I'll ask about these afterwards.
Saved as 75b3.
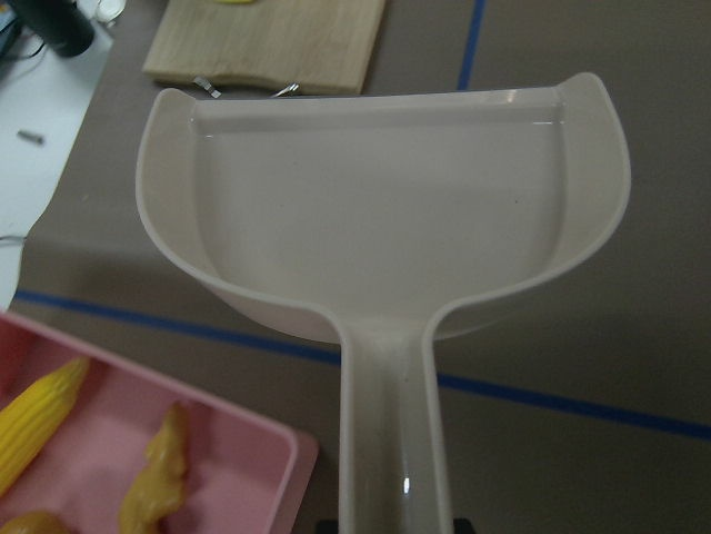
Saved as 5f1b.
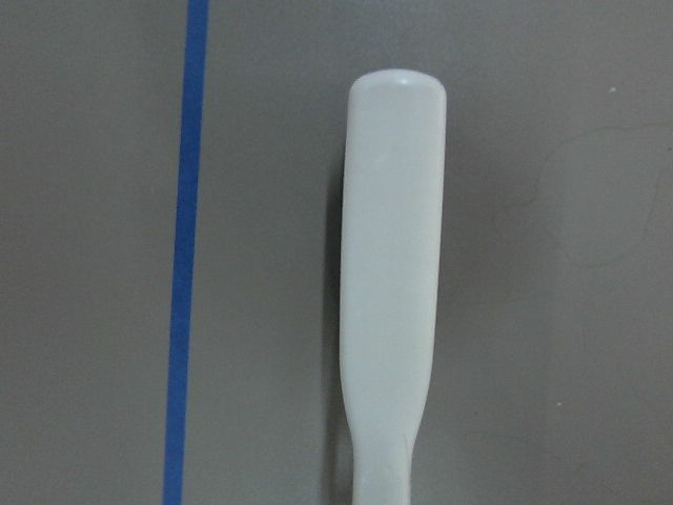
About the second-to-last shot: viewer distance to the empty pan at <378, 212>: 239 mm.
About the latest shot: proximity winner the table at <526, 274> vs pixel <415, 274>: Pixel <415, 274>.
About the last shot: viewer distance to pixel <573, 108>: 239 mm.
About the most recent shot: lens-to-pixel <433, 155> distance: 200 mm.
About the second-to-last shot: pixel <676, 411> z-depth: 385 mm.
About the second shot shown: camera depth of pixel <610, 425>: 255 mm.
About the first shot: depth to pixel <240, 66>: 529 mm.
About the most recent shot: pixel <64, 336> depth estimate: 246 mm.
